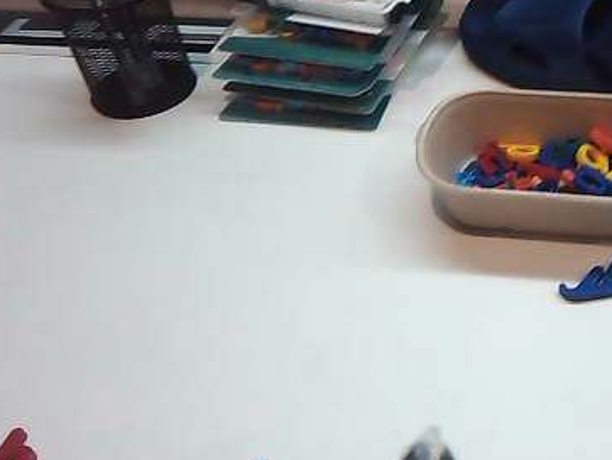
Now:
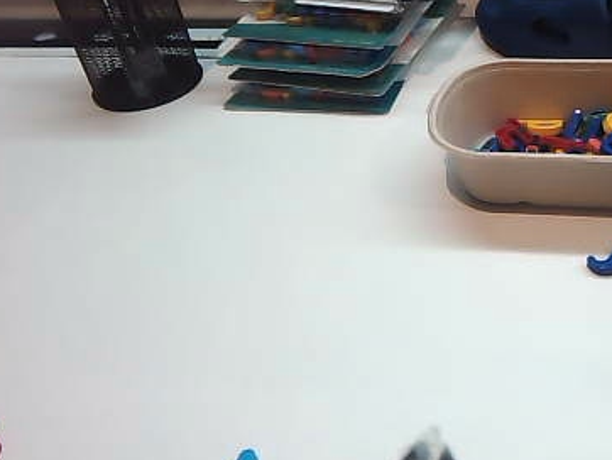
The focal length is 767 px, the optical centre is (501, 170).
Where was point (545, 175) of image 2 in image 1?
[521, 208]
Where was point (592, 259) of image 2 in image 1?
[563, 286]
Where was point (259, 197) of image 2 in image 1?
[257, 214]
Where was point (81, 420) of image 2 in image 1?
[106, 432]
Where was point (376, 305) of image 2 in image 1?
[368, 326]
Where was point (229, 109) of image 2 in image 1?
[223, 119]
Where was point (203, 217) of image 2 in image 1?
[206, 233]
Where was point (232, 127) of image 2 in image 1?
[227, 139]
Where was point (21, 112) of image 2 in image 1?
[21, 116]
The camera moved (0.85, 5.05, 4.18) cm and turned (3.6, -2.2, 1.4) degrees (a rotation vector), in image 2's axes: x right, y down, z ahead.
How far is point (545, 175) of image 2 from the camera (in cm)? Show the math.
Match in image 1: (521, 208)
Lens distortion: small
Corrected for the turn = (521, 208) rotated by (-3.6, 2.2, -1.4) degrees = (552, 256)
Parallax in y = 256 - 175 = 81 px
Pixels from centre = 256 - 170 = 86 px
Depth = (focal length * move down - pixels from centre * move ahead) / parallax = (767 * 5.05 - 86 * 4.18) / 81 = (3873.35 - 359.48) / 81 = 3513.87 / 81 = 43.4 cm
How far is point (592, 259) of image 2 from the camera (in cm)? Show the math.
Match in image 1: (563, 286)
Lens distortion: small
Corrected for the turn = (563, 286) rotated by (-3.6, 2.2, -1.4) degrees = (597, 334)
Parallax in y = 334 - 259 = 75 px
Pixels from centre = 334 - 170 = 164 px
Depth = (focal length * move down - pixels from centre * move ahead) / parallax = (767 * 5.05 - 164 * 4.18) / 75 = (3873.35 - 685.52) / 75 = 3187.83 / 75 = 42.5 cm
